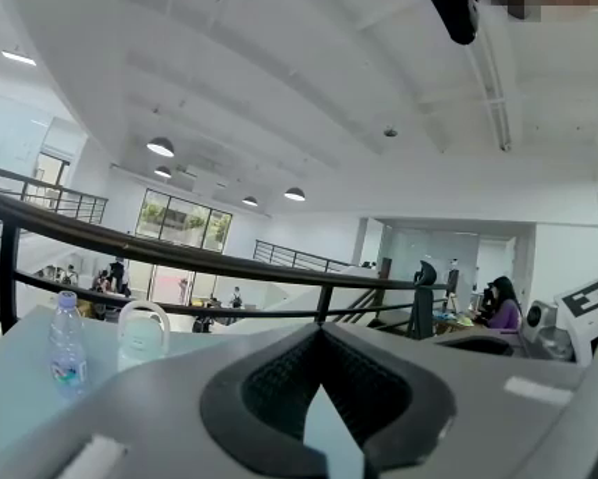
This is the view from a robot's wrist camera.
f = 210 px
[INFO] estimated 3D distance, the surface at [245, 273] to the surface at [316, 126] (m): 4.13
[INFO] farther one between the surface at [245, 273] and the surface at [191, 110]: surface at [191, 110]
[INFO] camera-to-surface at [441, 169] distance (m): 3.43
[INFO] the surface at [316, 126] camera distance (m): 4.08
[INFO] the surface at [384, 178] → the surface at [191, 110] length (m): 4.68
